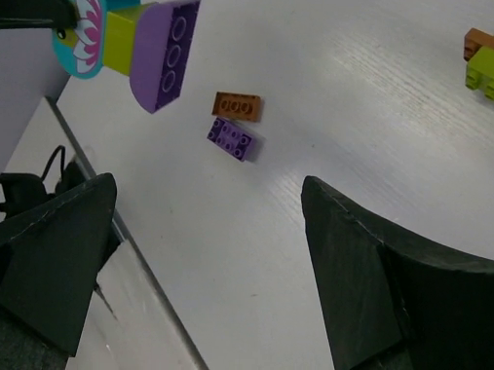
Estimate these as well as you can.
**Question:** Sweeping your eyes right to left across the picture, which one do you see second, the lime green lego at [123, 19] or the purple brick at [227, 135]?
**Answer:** The lime green lego.

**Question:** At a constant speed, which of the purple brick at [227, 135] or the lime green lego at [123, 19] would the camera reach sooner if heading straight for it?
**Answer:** The lime green lego.

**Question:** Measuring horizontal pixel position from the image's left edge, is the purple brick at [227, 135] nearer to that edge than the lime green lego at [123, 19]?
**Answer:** No.

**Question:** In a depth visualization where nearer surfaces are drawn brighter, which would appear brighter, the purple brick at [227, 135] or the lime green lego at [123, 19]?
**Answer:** The lime green lego.

